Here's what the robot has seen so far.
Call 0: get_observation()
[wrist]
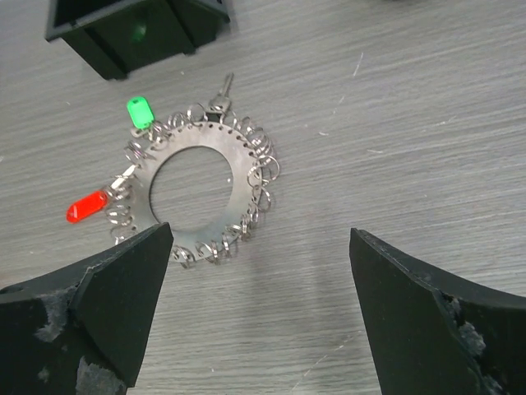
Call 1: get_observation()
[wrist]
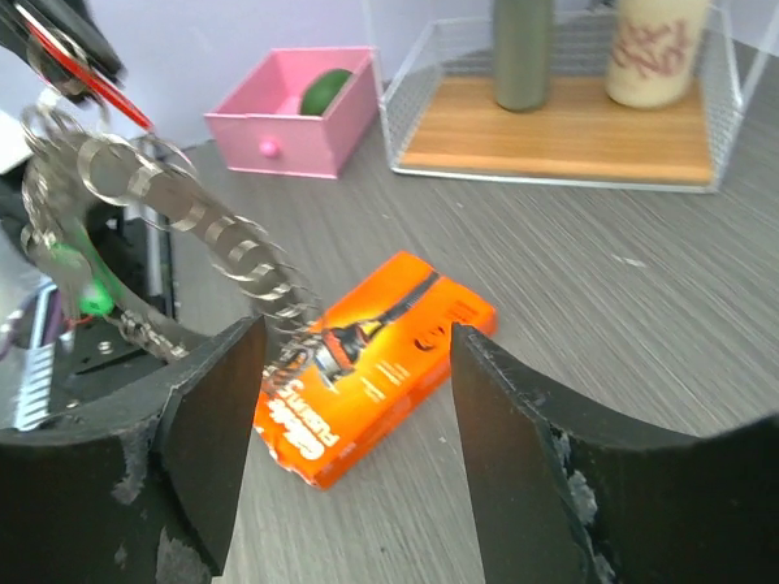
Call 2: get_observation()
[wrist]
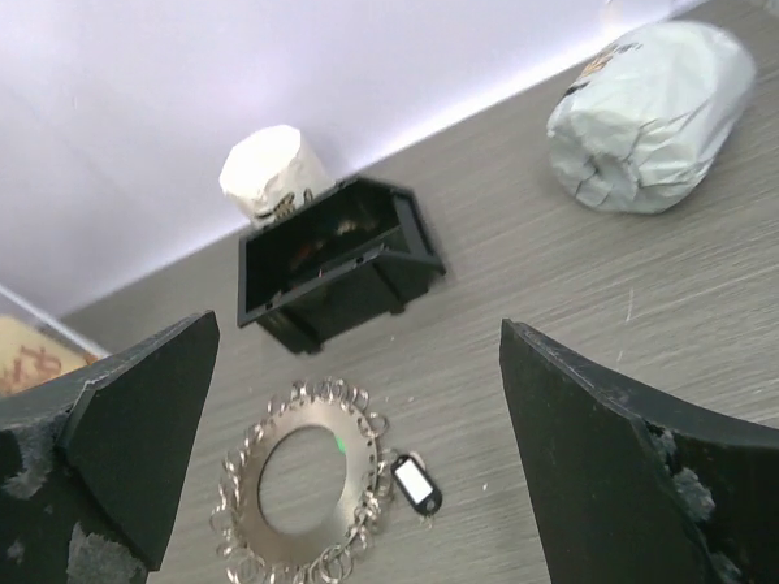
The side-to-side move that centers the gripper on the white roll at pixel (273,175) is 0.091 m left.
